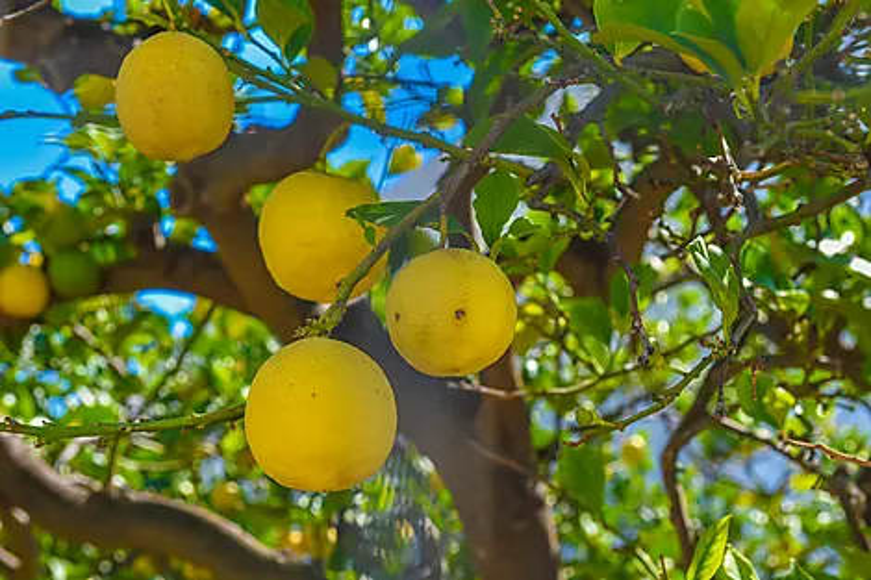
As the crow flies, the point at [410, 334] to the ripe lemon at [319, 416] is 6.6cm.
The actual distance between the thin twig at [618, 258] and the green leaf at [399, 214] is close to 13.5cm.
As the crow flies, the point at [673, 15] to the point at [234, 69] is 27.1cm.
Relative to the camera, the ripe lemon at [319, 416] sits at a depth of 74.9cm.
